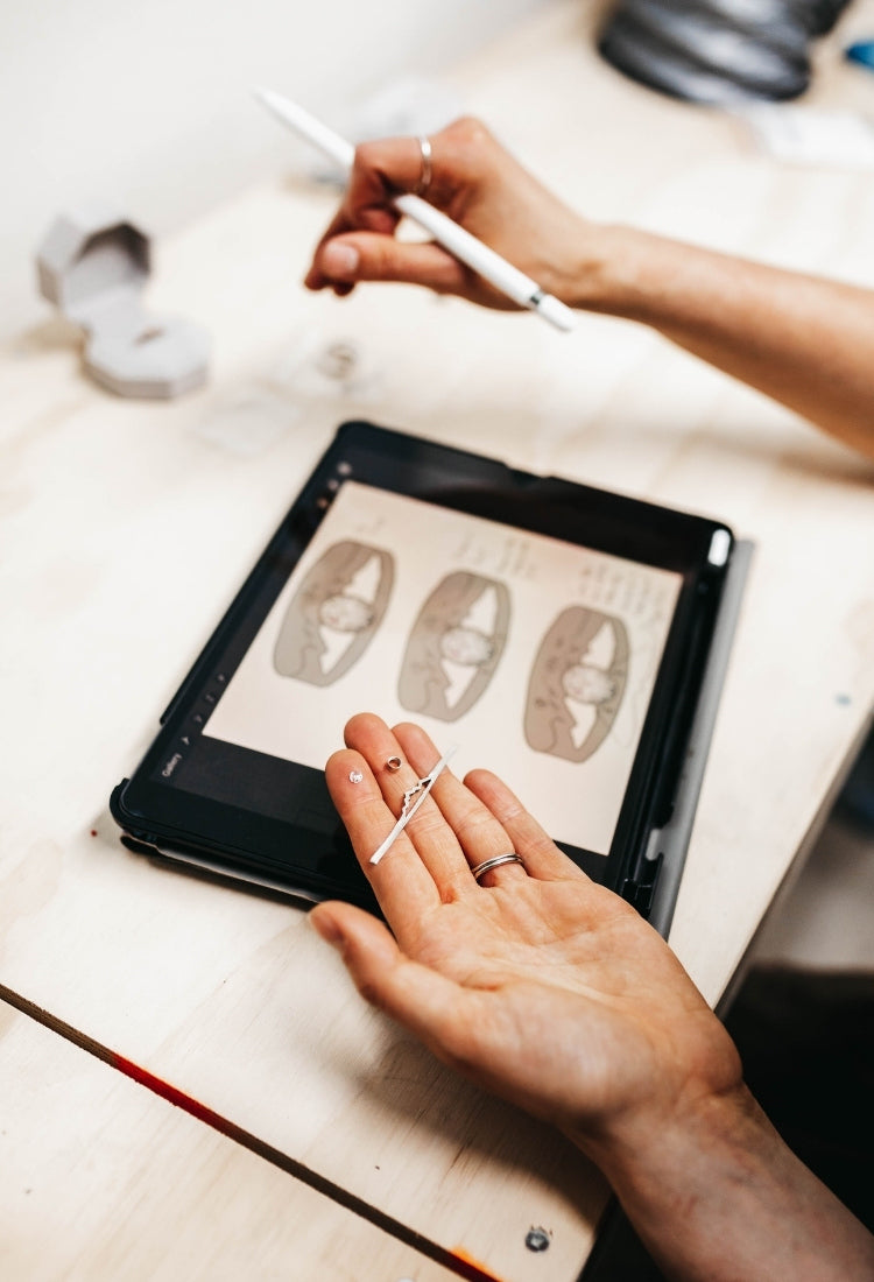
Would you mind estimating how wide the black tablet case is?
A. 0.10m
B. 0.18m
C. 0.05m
B
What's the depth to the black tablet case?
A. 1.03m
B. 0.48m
B
